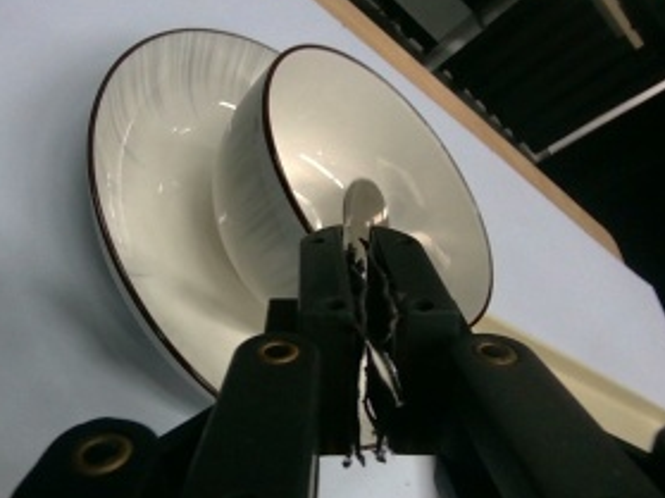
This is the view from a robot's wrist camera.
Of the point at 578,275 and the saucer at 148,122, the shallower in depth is the saucer at 148,122.
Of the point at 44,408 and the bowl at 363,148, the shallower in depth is the point at 44,408.
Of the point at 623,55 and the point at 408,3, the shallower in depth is the point at 408,3.
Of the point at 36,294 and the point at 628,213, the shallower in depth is the point at 36,294.
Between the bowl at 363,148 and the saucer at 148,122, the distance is 0.087 meters.
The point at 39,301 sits 0.149 meters from the camera.
